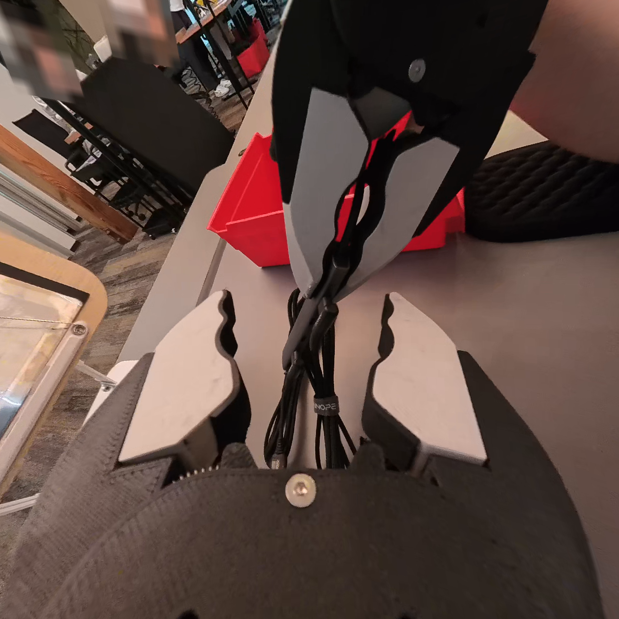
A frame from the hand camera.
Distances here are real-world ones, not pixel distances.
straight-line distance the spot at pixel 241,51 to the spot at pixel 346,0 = 495 cm.
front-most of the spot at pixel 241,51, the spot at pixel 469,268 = The spot at pixel 469,268.
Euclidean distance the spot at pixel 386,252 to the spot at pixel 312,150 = 6 cm.
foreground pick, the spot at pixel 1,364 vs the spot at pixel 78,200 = The spot at pixel 1,364.
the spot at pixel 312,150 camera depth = 10 cm.
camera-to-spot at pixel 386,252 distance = 13 cm.
